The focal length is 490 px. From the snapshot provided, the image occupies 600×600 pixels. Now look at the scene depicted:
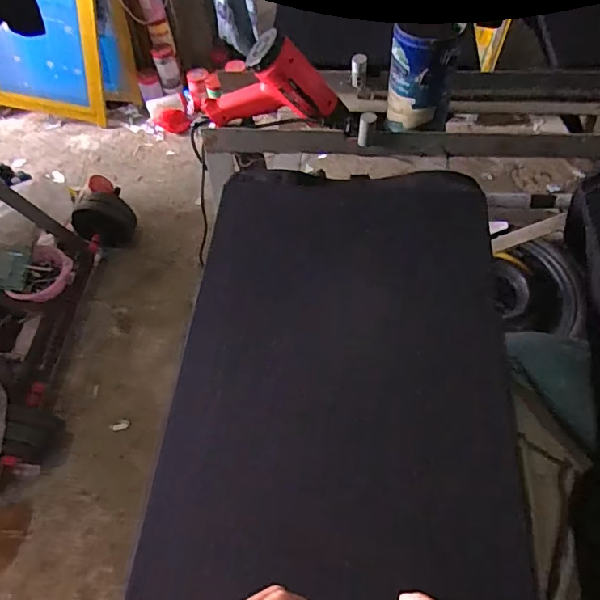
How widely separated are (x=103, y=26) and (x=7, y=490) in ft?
6.608

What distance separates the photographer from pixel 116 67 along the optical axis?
241.4 centimetres

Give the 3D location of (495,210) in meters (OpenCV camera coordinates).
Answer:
(0.703, -0.321, 1.769)

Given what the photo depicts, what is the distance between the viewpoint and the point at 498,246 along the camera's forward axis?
3.658 ft

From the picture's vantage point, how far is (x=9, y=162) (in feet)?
8.007

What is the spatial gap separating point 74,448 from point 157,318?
0.508 metres

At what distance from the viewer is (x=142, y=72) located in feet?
8.178

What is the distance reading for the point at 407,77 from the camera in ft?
2.454

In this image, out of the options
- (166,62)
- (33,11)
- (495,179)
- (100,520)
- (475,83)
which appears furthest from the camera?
(166,62)

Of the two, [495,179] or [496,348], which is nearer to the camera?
[496,348]

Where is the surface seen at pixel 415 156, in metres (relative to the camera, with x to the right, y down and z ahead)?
(0.191, -0.238, 0.816)

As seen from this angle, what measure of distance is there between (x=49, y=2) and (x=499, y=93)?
213.2cm

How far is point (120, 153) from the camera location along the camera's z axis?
2.487 meters

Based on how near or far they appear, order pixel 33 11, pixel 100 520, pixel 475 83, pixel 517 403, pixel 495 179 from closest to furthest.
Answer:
pixel 517 403
pixel 475 83
pixel 100 520
pixel 33 11
pixel 495 179

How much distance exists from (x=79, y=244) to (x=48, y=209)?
166 mm

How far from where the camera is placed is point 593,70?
3.061 ft

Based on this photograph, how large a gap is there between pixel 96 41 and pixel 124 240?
3.430ft

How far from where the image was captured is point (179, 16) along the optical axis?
2348mm

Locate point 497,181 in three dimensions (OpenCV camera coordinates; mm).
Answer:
(788, -472, 1960)

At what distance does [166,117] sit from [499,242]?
1.875m

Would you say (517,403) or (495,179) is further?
(495,179)

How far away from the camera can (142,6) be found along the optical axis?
2.290 m

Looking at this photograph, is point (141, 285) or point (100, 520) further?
point (141, 285)
